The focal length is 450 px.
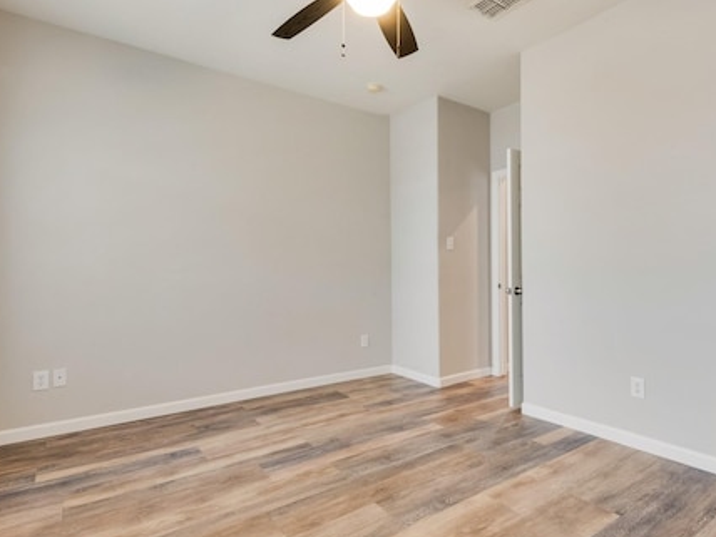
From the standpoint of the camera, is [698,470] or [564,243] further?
[564,243]

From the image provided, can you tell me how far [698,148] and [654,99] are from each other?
0.40 m

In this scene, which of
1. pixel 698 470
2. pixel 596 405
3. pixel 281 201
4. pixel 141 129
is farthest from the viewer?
pixel 281 201

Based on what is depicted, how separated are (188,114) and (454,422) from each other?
10.1 ft

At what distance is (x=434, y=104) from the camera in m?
4.21

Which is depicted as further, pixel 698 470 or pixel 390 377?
pixel 390 377

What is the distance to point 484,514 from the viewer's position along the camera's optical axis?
197cm

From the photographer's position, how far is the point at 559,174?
3.00 m

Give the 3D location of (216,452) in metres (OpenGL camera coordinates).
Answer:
(-0.84, -1.12, -2.83)

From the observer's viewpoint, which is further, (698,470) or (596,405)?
(596,405)

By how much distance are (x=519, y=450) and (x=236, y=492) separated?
5.26 feet

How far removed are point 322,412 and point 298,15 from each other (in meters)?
2.65

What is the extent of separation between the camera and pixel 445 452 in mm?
2659

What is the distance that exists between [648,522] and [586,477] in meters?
0.43

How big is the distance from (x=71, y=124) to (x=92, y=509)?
2.44 meters

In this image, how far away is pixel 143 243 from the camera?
11.5 ft

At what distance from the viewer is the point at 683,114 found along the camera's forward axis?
234 centimetres

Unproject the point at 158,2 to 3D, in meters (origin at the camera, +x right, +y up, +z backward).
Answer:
(-1.18, 1.59, -2.88)

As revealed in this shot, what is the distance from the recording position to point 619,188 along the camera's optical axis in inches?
104

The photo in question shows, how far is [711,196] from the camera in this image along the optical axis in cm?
223

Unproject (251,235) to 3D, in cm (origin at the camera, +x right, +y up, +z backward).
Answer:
(-88, 28, -397)

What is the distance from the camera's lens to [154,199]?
3.55 meters

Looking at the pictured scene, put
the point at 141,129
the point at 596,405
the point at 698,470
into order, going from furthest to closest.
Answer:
1. the point at 141,129
2. the point at 596,405
3. the point at 698,470
